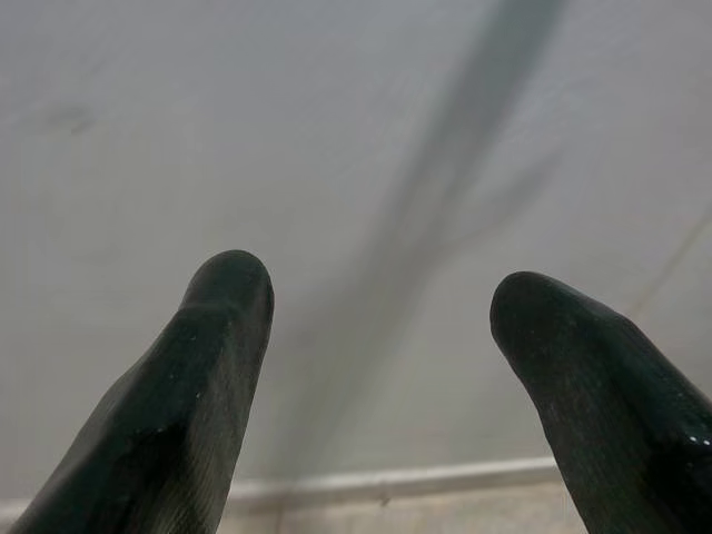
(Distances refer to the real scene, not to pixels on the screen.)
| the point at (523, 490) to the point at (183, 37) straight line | 34.1 inches. |
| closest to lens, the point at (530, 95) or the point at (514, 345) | The point at (514, 345). |
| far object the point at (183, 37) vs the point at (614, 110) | The point at (614, 110). |
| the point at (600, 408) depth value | 2.6 inches. |
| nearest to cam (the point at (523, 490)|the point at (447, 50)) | The point at (447, 50). |
